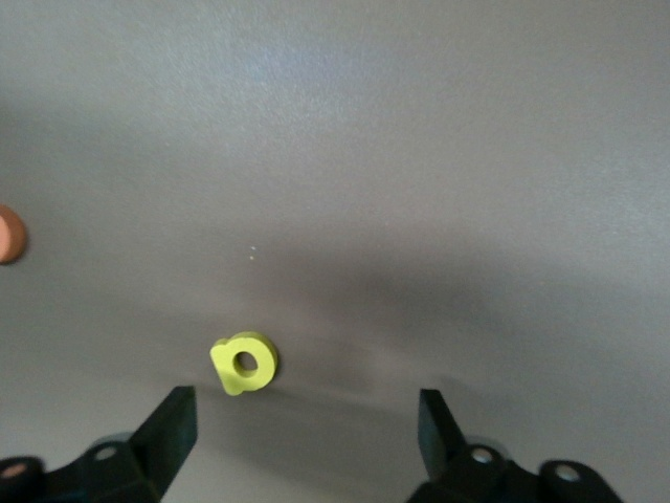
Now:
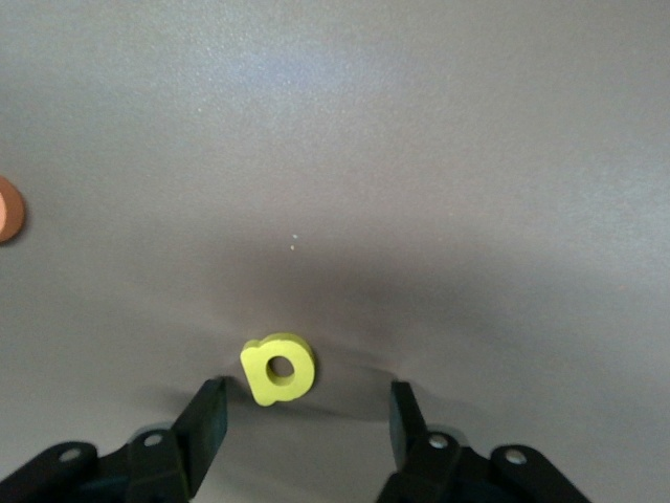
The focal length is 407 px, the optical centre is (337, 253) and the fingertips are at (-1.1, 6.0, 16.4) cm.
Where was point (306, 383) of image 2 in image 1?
[268, 375]
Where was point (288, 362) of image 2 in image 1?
[252, 357]
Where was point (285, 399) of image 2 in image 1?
[251, 389]
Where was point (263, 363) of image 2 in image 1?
[230, 358]
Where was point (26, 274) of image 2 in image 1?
[27, 288]
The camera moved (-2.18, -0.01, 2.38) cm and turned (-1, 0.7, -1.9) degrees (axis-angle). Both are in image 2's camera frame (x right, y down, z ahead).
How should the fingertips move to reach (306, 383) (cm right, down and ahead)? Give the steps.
In image 1: (268, 375)
Lens distortion: small
With the camera's turn undone = (268, 375) rotated by (1, -0.7, 1.9) degrees = (259, 365)
Parallax in x = 259 - 306 = -47 px
Pixels from centre = 259 - 337 = -78 px
Depth = (focal length * move right - pixels from centre * move ahead) / parallax = (407 * (-2.18) - (-78) * 2.38) / (-47) = (-887.26 - (-185.64)) / (-47) = -701.62 / (-47) = 14.9 cm
Right of the camera = (x - centre x) * depth / focal length = (306 - 337) * 14.9 / 407 = -1.1 cm
Down from the camera = (y - centre y) * depth / focal length = (383 - 253) * 14.9 / 407 = 4.8 cm
Offset = (right, down, depth) - fingertips = (-1.1, 4.8, 14.9) - (-1.1, 6.0, 16.4) = (0.0, -1.2, -1.5) cm
Between the fingers? maybe
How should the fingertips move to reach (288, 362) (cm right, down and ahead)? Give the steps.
In image 1: (252, 357)
Lens distortion: small
With the camera's turn undone = (252, 357) rotated by (1, -0.7, 1.9) degrees = (244, 347)
Parallax in x = 244 - 288 = -44 px
Pixels from centre = 244 - 337 = -93 px
Depth = (focal length * move right - pixels from centre * move ahead) / parallax = (407 * (-2.18) - (-93) * 2.38) / (-44) = (-887.26 - (-221.34)) / (-44) = -665.92 / (-44) = 15.1 cm
Right of the camera = (x - centre x) * depth / focal length = (288 - 337) * 15.1 / 407 = -1.8 cm
Down from the camera = (y - centre y) * depth / focal length = (362 - 253) * 15.1 / 407 = 4.0 cm
Offset = (right, down, depth) - fingertips = (-1.8, 4.0, 15.1) - (-1.1, 6.0, 16.4) = (-0.7, -2.0, -1.3) cm
Between the fingers? no
